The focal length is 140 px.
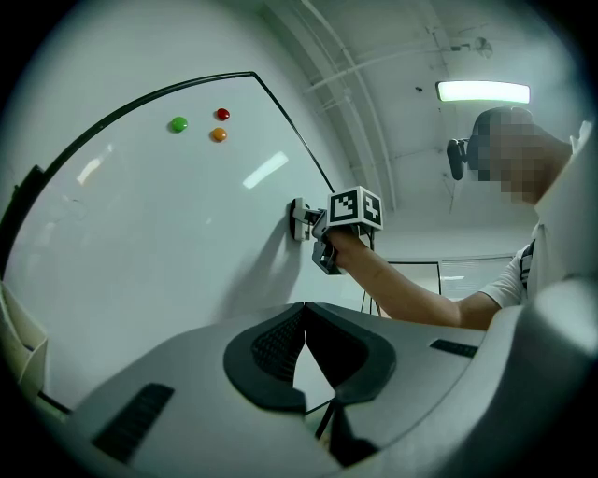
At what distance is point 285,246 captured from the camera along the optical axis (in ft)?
1.151

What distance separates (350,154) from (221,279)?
2418mm

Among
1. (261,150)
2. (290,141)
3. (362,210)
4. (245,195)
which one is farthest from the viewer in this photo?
(290,141)

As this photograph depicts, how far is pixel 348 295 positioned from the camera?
2.138ft

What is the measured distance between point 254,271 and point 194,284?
0.116 m

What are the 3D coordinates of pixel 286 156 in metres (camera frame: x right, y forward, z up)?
(-0.042, 0.375, 0.236)

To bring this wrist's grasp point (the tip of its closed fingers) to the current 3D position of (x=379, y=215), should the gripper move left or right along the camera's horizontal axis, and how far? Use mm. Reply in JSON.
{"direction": "right", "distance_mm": 134}

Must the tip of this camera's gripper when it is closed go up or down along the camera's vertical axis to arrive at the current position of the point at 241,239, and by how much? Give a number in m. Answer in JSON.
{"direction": "up", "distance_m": 0.049}

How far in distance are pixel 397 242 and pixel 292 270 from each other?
8.108ft

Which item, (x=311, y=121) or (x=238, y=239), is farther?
(x=311, y=121)

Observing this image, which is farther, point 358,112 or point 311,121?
point 358,112

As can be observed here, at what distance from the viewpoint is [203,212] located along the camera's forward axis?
0.208 metres

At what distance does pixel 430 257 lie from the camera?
174.4 centimetres

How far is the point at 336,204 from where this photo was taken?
0.237 meters

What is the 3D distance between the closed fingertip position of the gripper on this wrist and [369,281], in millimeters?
163

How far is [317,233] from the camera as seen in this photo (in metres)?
0.262

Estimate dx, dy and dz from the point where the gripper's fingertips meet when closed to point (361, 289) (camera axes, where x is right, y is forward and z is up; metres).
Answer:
(0.366, 0.697, -0.273)

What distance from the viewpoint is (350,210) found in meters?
0.217

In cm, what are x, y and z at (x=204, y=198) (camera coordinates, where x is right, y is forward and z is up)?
(-16.5, 20.9, 6.7)

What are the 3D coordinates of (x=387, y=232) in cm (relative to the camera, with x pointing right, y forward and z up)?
(158.6, 235.4, 8.2)

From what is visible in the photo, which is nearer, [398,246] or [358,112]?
[358,112]

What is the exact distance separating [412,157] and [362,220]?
8.326ft

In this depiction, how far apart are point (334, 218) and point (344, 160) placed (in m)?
2.133

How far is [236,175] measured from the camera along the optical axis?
0.850ft

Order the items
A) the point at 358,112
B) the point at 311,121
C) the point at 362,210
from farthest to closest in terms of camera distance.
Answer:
the point at 358,112
the point at 311,121
the point at 362,210

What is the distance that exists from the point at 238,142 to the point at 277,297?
0.364 meters

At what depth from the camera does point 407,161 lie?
1763 mm
